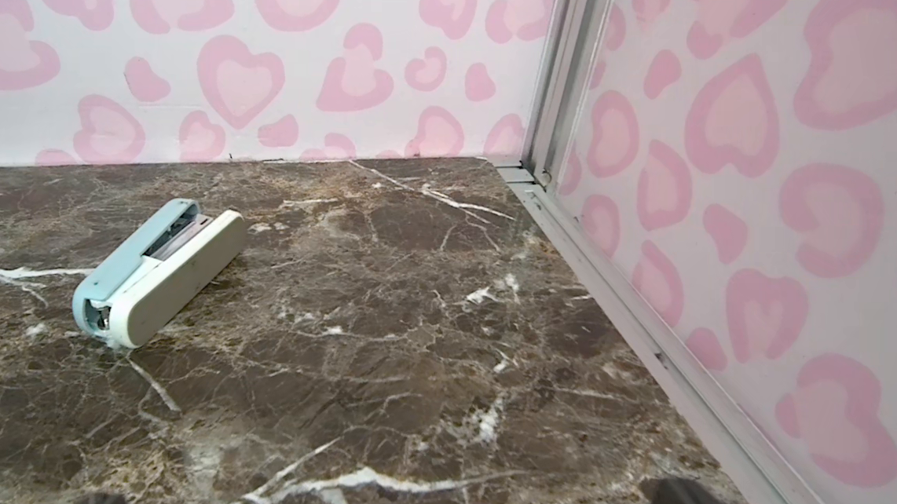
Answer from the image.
### gripper aperture needed for the stapler at (x=185, y=245) in inches? Number only.
2

### What would the stapler at (x=185, y=245) measure tip to tip in inches? Number only.
4

